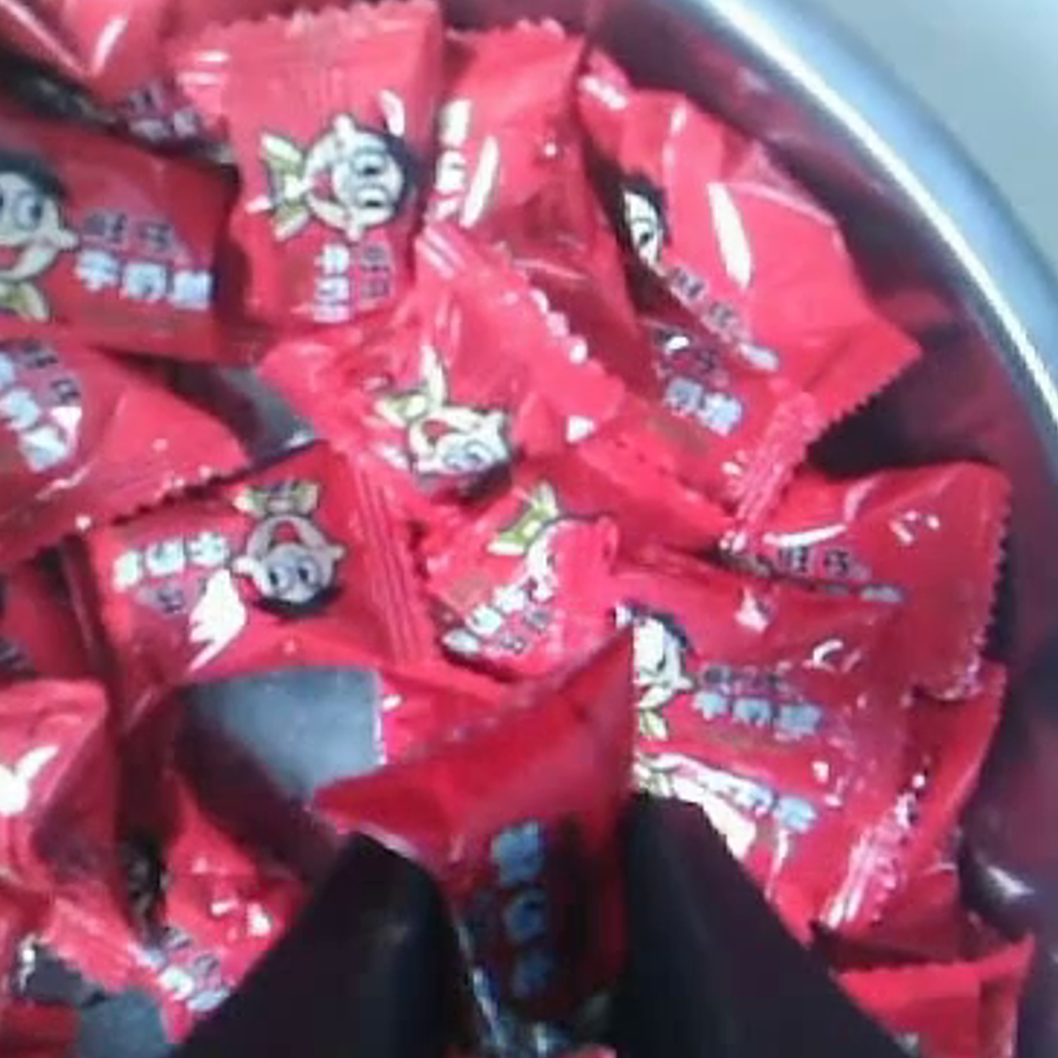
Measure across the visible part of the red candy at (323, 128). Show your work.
True size ≈ 3.2 cm
Opposite edges: (303, 13), (357, 316)
Apparent size = √((357 - 303)² + (316 - 13)²) = 308 px
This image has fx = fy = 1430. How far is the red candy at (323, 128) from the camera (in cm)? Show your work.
Distance from the camera = focal length · true size / apparent size = 1430 · 3.2 / 308 = 14.9 cm
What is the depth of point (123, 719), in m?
0.17
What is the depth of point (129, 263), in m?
0.15
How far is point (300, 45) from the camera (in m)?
0.15
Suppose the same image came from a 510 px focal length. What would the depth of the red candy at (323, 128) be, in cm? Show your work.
Distance from the camera = focal length · true size / apparent size = 510 · 3.2 / 308 = 5.3 cm
